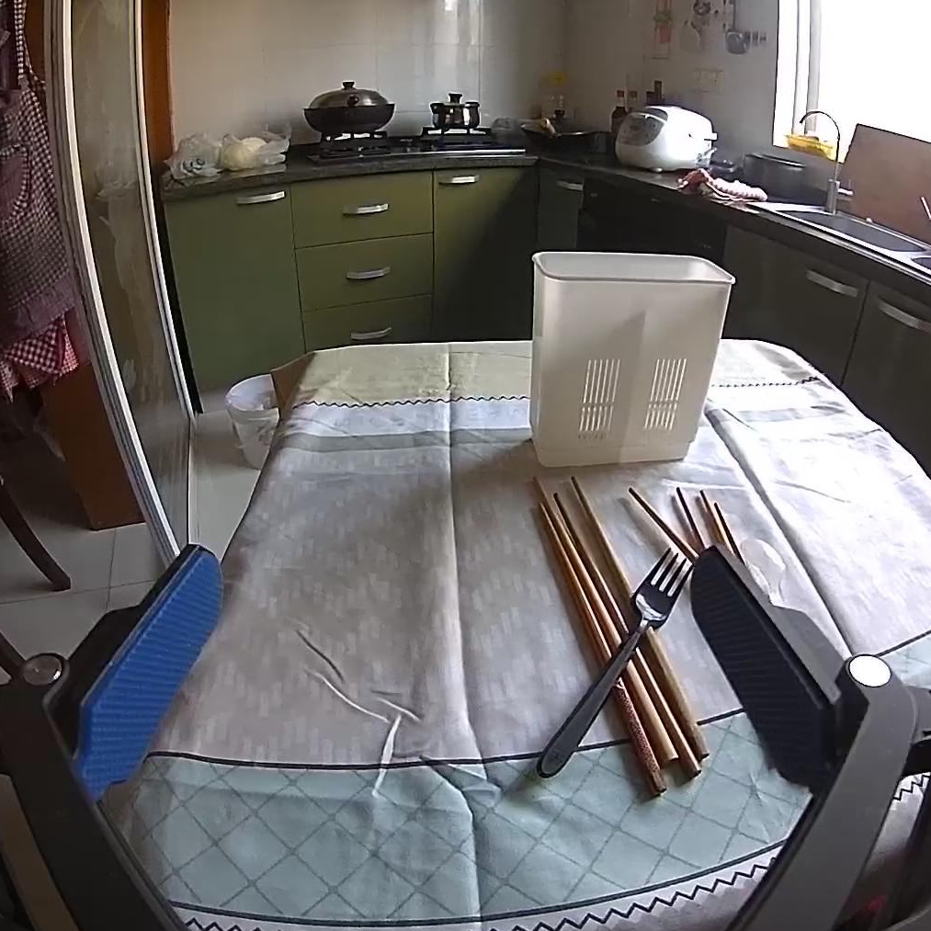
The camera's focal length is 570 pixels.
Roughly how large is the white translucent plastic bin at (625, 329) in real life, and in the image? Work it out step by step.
Physical size ≈ 16.2 cm
Edges: (629, 461), (634, 254)
Apparent size = sqrt((634 - 629)^2 + (461 - 254)^2) = 207 px
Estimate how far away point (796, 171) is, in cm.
135.0
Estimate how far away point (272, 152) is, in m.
1.75
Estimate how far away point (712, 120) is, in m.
1.68
